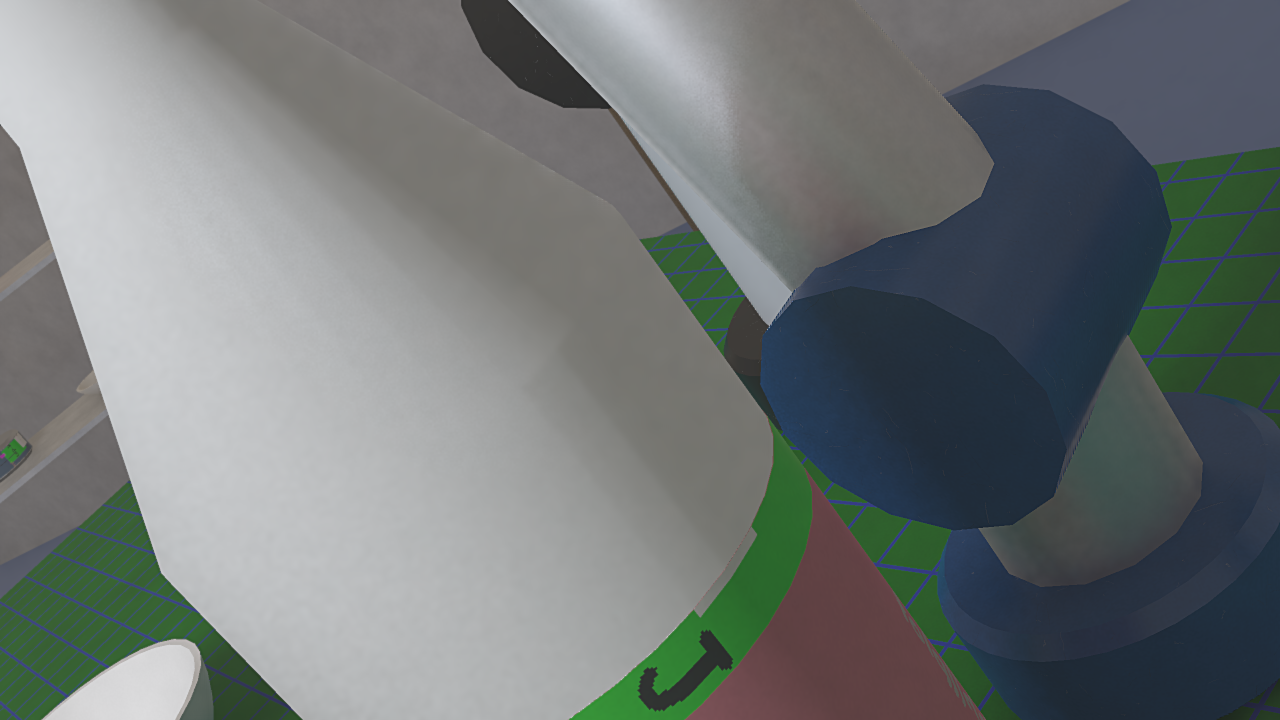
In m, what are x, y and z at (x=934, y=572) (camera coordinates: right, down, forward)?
(0.082, 0.059, 0.420)

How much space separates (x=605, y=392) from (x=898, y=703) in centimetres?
6.4

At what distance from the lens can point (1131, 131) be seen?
2.10 metres

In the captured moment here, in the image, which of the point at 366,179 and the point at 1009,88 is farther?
the point at 1009,88

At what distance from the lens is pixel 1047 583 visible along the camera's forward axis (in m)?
0.33

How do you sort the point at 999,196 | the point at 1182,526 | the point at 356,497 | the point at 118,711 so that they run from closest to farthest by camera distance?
1. the point at 356,497
2. the point at 999,196
3. the point at 1182,526
4. the point at 118,711

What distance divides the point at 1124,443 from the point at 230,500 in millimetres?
203

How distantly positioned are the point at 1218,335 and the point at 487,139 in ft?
0.99

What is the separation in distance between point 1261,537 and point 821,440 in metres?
0.09

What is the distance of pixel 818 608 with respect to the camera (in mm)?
195

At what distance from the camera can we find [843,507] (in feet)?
1.56

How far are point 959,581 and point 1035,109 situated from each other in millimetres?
110

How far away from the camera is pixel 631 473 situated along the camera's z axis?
177 mm

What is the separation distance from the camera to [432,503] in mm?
167

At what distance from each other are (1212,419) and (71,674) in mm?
639

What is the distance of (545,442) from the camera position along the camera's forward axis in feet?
0.56

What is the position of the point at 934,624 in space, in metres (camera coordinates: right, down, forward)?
(0.079, 0.071, 0.402)

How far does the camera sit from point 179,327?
16.9cm

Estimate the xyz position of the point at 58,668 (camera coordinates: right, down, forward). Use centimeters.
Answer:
(-31.3, 16.6, 81.2)

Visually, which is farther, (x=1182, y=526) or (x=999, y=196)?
(x=1182, y=526)

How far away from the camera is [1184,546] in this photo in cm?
31.6

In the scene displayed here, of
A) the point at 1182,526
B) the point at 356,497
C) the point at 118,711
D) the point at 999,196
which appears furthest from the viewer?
the point at 118,711

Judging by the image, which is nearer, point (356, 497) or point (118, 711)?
point (356, 497)
